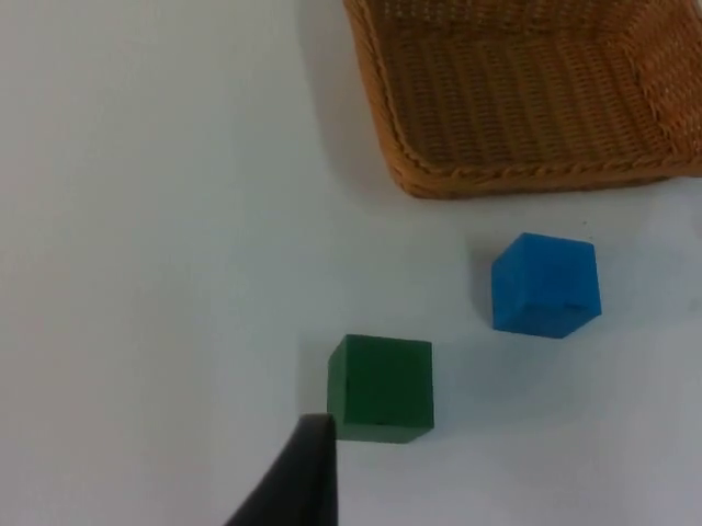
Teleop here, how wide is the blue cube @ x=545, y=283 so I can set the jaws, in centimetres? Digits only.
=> 6.7
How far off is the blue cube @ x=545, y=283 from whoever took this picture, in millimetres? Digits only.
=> 411
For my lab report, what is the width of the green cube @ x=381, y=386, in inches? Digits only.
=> 2.4
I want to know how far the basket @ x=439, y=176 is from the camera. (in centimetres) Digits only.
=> 40.7
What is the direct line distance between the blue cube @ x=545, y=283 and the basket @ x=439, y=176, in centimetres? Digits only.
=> 9.2
